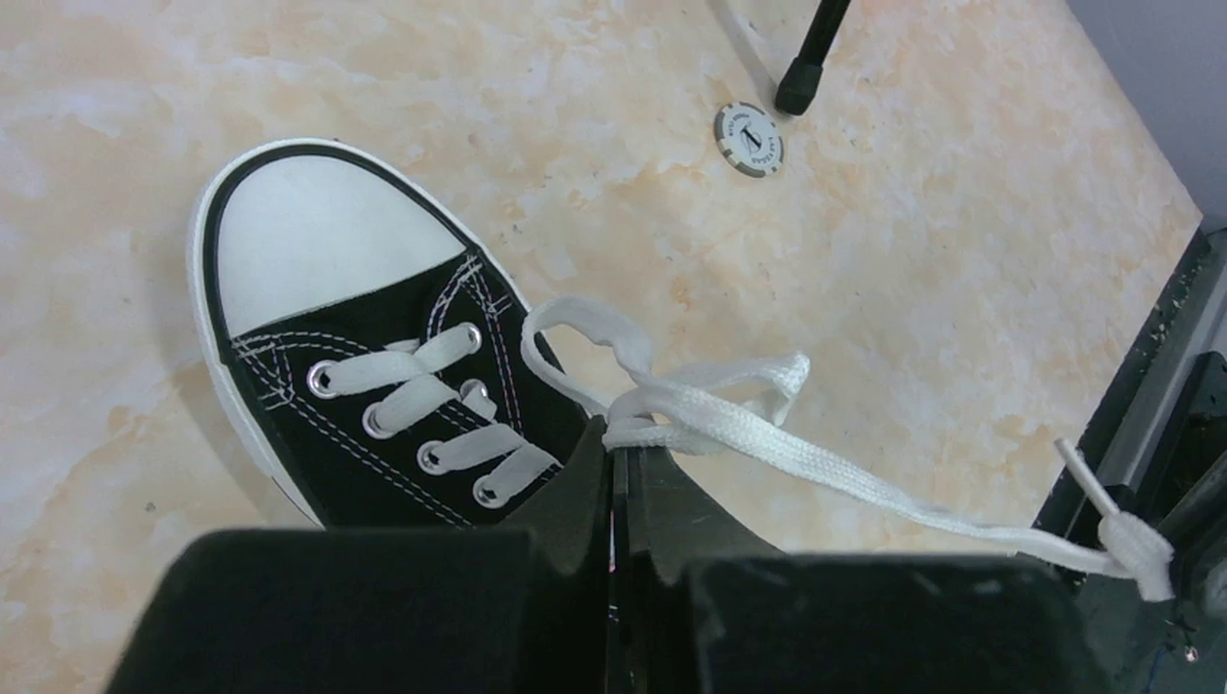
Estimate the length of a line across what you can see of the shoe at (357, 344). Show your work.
Actual span ≈ 8.6 cm
Opposite edges: (228, 417), (498, 265)
Span in pixels = sqrt((498 - 228)^2 + (417 - 265)^2) = 310 px
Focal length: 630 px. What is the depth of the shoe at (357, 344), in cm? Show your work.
Depth = focal length * actual span / span in pixels = 630 * 8.6 / 310 = 17.5 cm
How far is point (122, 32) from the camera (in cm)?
19.5
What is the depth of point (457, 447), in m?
0.16
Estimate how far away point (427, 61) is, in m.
0.24
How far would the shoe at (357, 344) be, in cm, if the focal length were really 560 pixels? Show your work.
Depth = focal length * actual span / span in pixels = 560 * 8.6 / 310 = 15.5 cm
